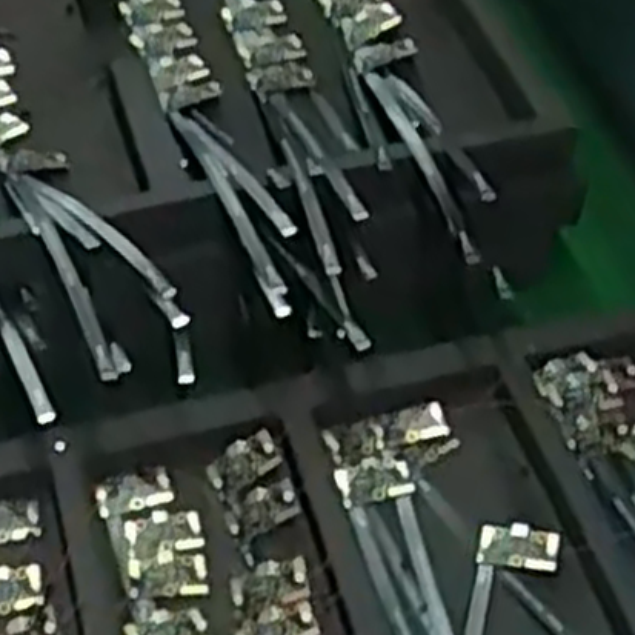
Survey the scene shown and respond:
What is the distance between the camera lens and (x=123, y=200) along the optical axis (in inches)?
23.55

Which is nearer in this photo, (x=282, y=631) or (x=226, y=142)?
(x=282, y=631)

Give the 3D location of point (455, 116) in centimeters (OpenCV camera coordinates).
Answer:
(7.5, -10.9, 65.6)

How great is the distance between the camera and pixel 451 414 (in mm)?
636

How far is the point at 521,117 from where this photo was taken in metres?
0.650

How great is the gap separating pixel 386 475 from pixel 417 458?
20 millimetres

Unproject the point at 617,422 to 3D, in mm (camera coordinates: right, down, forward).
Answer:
(156, 54, 649)

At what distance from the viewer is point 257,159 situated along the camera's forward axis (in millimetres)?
612

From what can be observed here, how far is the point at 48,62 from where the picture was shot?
690 millimetres

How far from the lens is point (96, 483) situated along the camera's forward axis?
601mm

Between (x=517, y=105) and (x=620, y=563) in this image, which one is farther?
(x=517, y=105)

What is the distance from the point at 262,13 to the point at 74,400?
26.2 cm

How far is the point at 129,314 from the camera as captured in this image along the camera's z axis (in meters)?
0.604

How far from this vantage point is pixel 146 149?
2.040 ft

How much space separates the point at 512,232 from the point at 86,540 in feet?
0.992

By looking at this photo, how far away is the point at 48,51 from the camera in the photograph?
0.696 metres

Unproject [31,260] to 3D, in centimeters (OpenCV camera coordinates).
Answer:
(-13.8, -2.7, 58.0)

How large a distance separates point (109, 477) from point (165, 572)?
58 millimetres

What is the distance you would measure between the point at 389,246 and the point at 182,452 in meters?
0.163

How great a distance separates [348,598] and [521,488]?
11.6 centimetres

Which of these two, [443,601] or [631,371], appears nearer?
[443,601]
